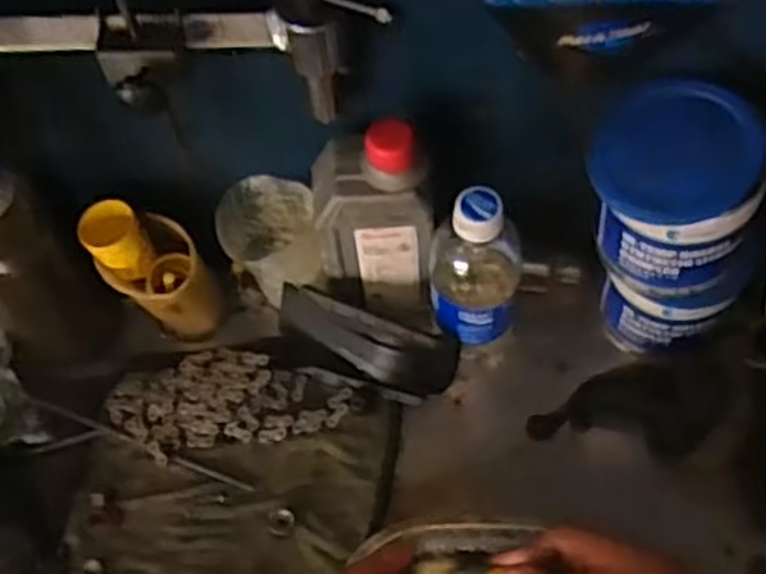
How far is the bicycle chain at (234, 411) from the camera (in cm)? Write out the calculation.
Opposite edges: (112, 425), (352, 387)
Real size ≈ 18.2 cm
Size in the image = sqrt((352 - 112)^2 + (425 - 387)^2) = 243 px
Focal length ≈ 890 px
Depth = focal length * real size / size in the image = 890 * 18.2 / 243 = 66.7 cm
